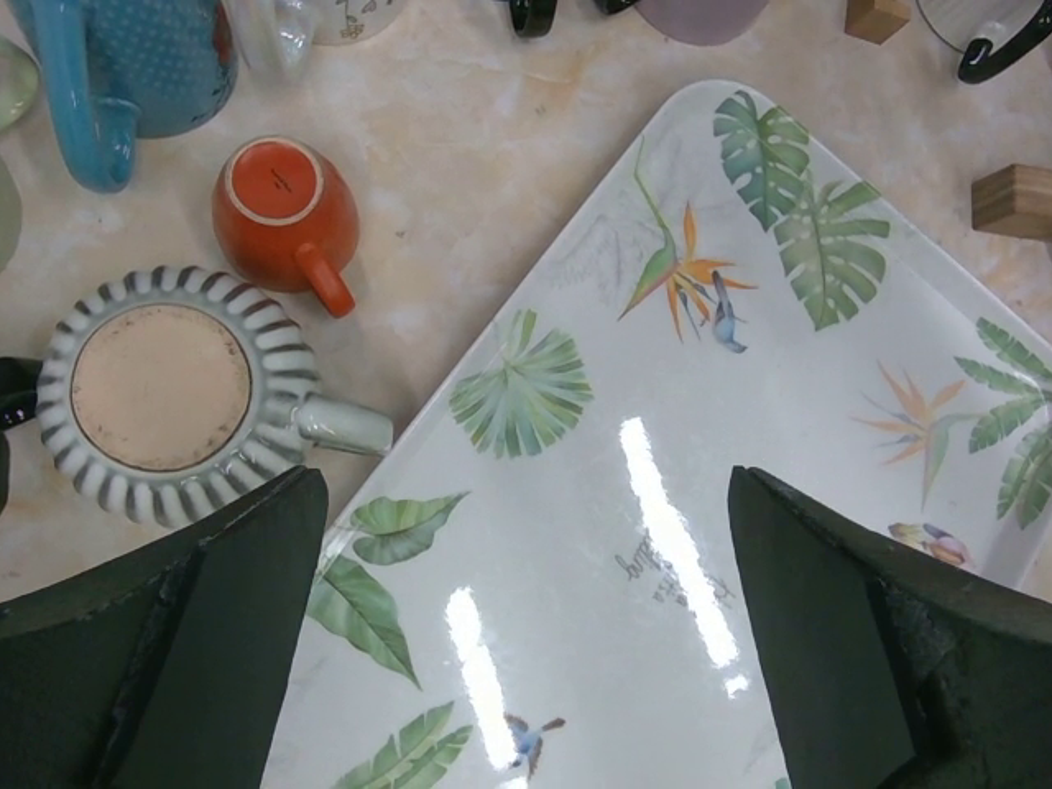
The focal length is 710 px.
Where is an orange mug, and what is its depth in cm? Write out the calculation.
Pixel: (283, 198)
Opposite edges: (215, 188), (356, 244)
Apparent size = √((356 − 215)² + (244 − 188)²) = 152 px
Actual size ≈ 6.3 cm
Distance from the camera = focal length × actual size ÷ apparent size = 710 × 6.3 ÷ 152 = 29.4 cm
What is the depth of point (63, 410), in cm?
24.1
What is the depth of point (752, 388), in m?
0.370
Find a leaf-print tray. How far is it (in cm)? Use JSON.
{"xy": [742, 324], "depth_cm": 37.4}
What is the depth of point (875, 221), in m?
0.394
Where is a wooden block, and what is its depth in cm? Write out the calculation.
Pixel: (1033, 201)
Opposite edges: (1032, 237), (1040, 168)
Apparent size = √((1040 − 1032)² + (237 − 168)²) = 69 px
Actual size ≈ 3.9 cm
Distance from the camera = focal length × actual size ÷ apparent size = 710 × 3.9 ÷ 69 = 40.1 cm
